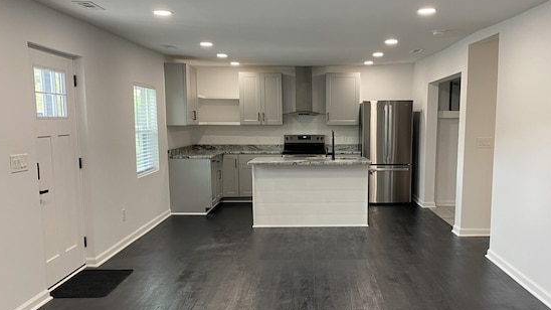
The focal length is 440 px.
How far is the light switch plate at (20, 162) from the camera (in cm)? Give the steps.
Endpoints: (19, 153), (19, 172)
Real size ≈ 13.9 cm
Size in the image = 172 − 153 = 19 px
Depth = focal length × real size ÷ size in the image = 440 × 13.9 ÷ 19 = 321.9 cm
